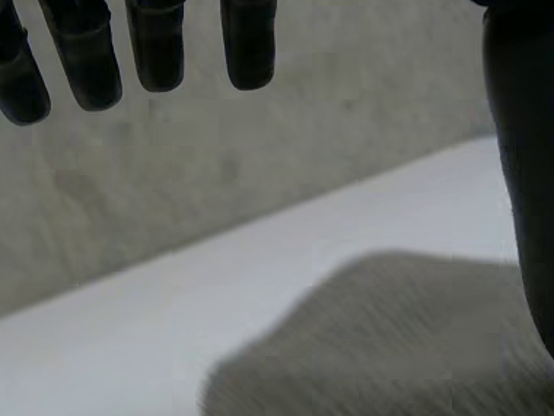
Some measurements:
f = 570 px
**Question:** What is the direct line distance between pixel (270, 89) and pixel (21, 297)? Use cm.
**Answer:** 38.3

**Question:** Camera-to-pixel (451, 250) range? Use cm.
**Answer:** 47.2

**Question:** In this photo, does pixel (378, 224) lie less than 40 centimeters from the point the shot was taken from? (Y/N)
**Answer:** N

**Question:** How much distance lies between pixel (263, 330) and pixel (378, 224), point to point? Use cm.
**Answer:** 22.7

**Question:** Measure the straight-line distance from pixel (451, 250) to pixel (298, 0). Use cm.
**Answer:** 41.9

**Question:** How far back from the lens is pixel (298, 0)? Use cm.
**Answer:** 74.7

